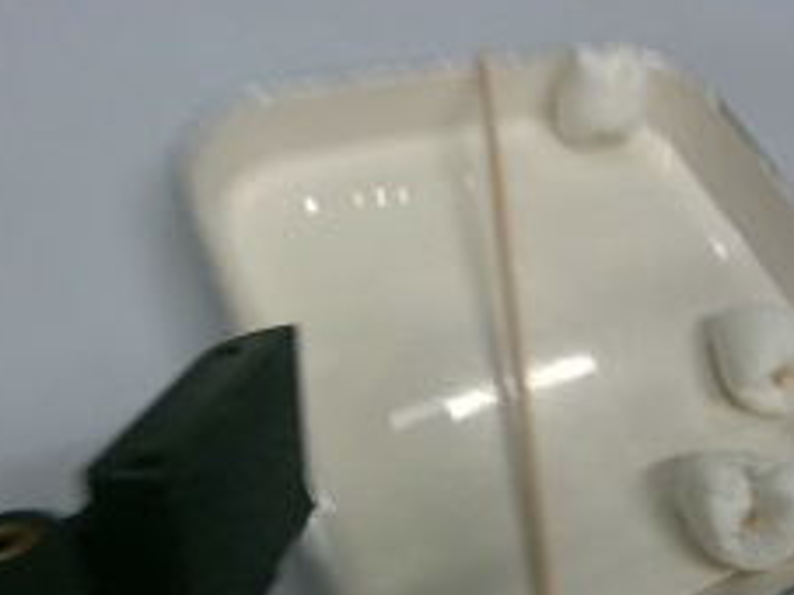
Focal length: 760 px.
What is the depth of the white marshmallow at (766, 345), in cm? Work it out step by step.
True size ≈ 2.6 cm
Edges: (766, 306), (766, 414)
Apparent size = 414 − 306 = 108 px
Distance = focal length × true size / apparent size = 760 × 2.6 / 108 = 18.3 cm
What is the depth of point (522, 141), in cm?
21.8
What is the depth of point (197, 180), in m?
0.17
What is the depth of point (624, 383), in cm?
18.3
